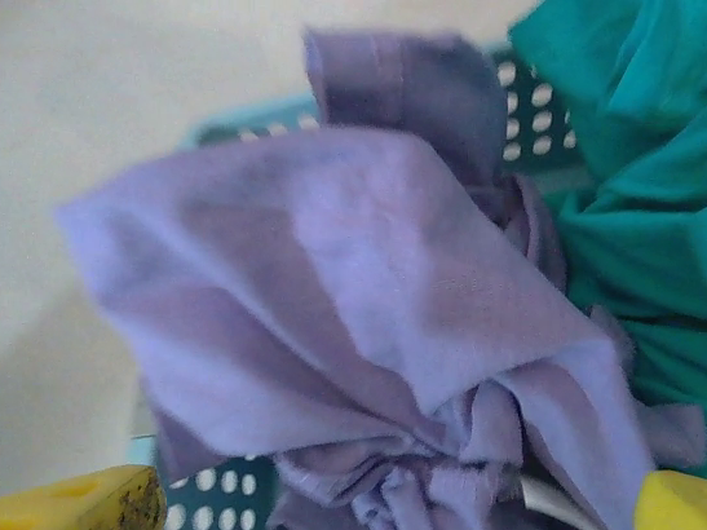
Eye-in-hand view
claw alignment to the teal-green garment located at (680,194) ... right: 7.0 centimetres, up: 4.2 centimetres
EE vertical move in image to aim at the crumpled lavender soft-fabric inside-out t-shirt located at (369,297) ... up
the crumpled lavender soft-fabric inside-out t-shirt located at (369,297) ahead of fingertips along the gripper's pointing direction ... 4.5 centimetres
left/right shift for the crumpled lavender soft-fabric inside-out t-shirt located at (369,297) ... left: 0.7 centimetres
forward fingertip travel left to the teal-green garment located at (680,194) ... 5.7 centimetres
